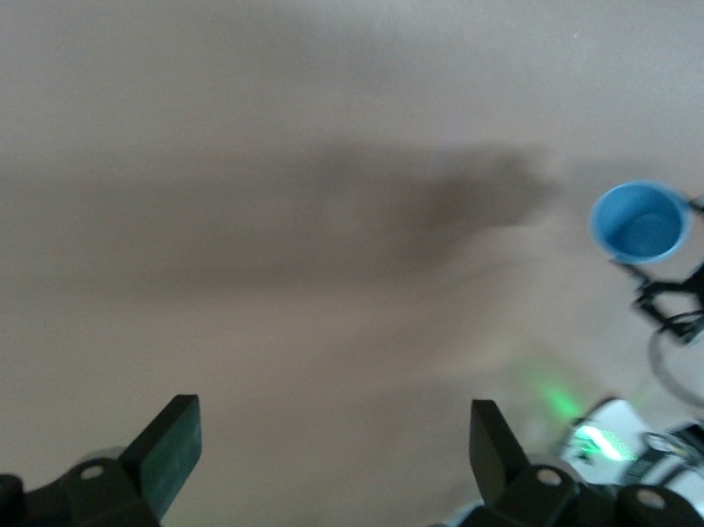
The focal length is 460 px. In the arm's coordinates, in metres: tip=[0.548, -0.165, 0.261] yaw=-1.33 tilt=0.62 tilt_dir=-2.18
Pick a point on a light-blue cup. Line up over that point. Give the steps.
Light-blue cup: pixel (647, 207)
Going straight down, the gripper lands at: (208, 175)
Error right in the picture ~ 0.412 m
Error up in the picture ~ -0.072 m
Picture right, in the arm's axes = (cos(yaw), sin(yaw)) = (cos(-1.33), sin(-1.33)) = (0.238, -0.971)
Picture up, in the arm's axes = (-sin(yaw), cos(yaw)) = (0.971, 0.238)
Move = error right * picture right + error up * picture up = 0.412 * (0.238, -0.971) + (-0.072) * (0.971, 0.238) = (0.028, -0.417) m
New position = tip + move = (0.548, -0.165) + (0.028, -0.417) = (0.576, -0.582) m
Length of the move = sqrt(0.028**2 + (-0.417)**2) = 0.418 m
Lined up before moving (within 0.02 m)? 0.418 >= 0.02, so no
